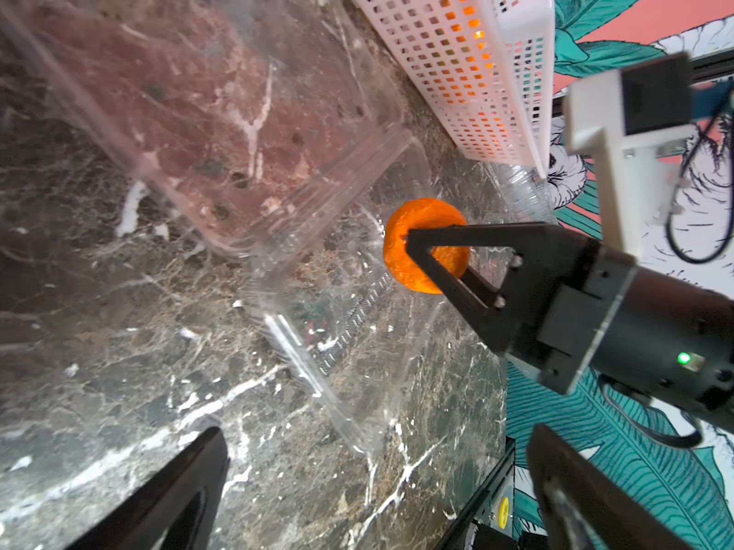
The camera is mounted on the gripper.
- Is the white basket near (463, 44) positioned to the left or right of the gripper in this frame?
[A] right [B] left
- [A]
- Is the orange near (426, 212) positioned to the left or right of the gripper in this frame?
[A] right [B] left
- [A]
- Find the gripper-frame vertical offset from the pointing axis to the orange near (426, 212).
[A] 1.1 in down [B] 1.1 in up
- [B]
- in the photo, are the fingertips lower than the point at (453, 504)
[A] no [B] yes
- [A]
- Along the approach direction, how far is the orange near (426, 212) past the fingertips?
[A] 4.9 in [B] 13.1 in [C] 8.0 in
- [A]
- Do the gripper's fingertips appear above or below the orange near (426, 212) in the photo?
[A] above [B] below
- [B]
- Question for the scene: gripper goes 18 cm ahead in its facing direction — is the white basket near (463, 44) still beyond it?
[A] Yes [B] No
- [A]
